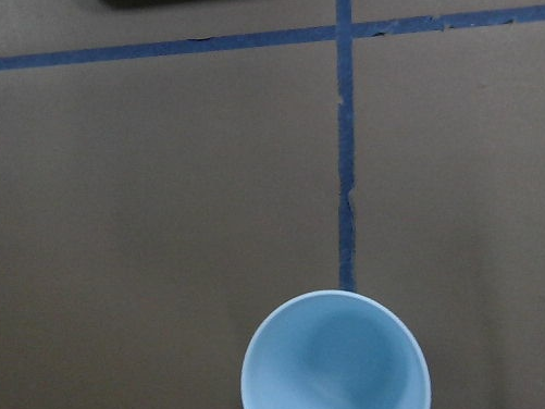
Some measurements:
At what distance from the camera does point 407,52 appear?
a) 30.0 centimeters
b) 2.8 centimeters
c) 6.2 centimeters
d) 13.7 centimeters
a)

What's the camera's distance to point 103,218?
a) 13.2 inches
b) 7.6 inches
a)

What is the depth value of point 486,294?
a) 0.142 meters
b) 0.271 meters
b)

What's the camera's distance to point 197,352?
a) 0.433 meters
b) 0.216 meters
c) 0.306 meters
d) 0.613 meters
c)

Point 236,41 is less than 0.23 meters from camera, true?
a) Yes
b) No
b)

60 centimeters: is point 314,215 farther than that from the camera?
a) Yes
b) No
b)

